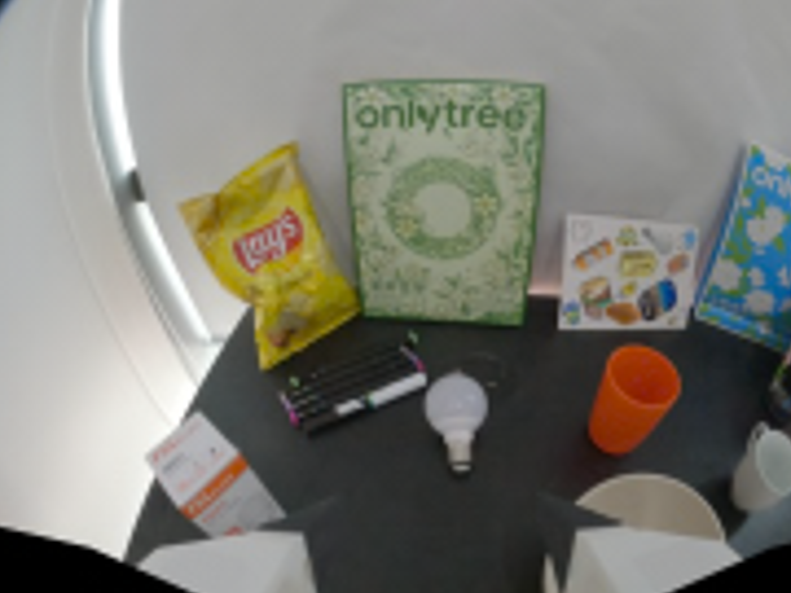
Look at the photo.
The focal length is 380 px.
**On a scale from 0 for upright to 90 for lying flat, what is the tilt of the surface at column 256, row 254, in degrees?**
40

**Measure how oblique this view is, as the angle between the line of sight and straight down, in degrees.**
53

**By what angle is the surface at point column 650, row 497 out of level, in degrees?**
68

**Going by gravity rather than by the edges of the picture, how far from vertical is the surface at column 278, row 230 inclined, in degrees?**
27

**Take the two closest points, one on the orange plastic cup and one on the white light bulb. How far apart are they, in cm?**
10

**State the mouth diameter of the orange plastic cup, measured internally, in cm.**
7

